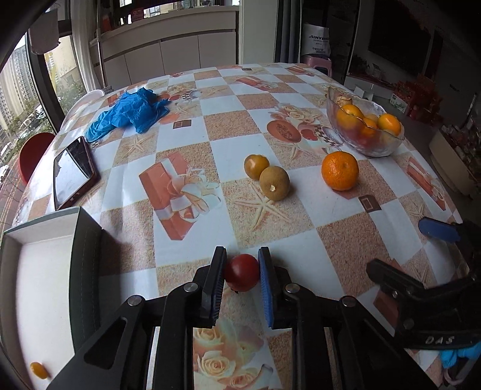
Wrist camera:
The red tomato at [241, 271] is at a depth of 0.103 m.
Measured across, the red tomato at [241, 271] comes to 0.023 m.
